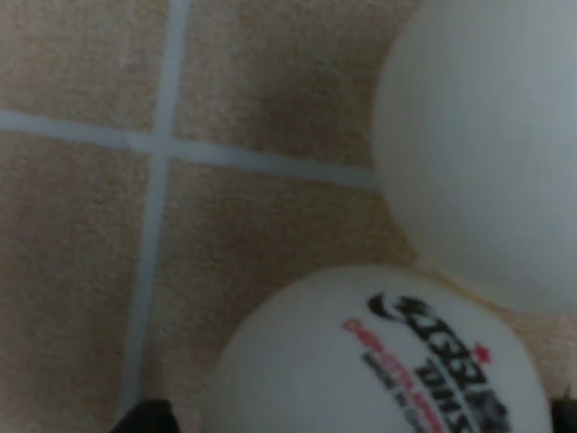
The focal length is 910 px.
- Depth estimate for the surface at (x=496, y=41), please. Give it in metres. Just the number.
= 0.092
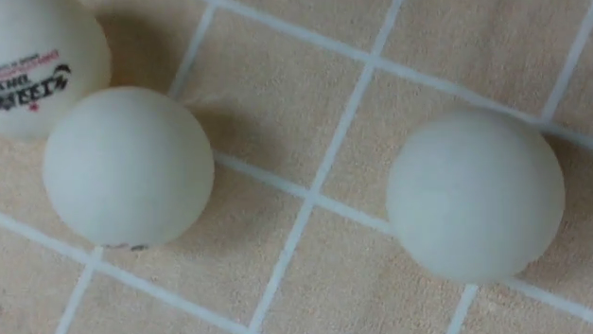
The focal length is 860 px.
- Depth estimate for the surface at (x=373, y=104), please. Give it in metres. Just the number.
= 0.224
